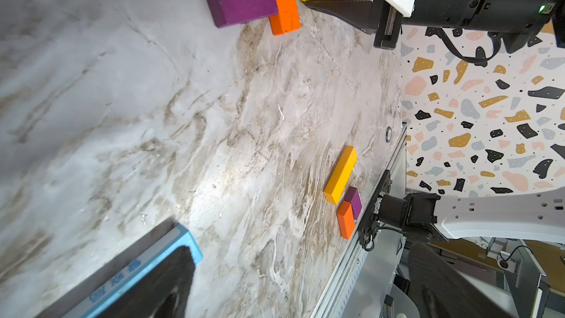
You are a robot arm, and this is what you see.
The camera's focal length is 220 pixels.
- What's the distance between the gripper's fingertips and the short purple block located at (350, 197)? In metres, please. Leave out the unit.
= 0.310
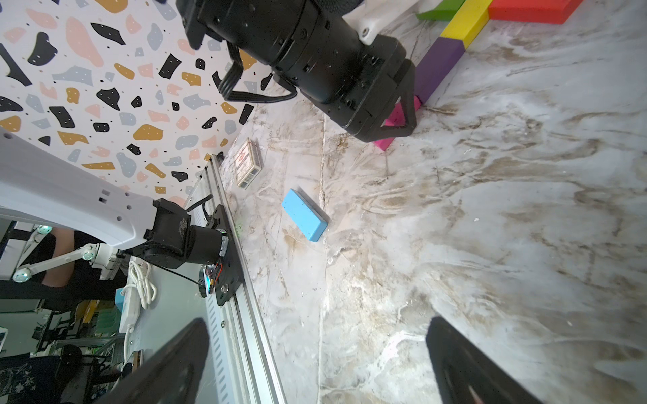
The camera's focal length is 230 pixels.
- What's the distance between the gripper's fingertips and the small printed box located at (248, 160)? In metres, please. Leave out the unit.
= 0.399
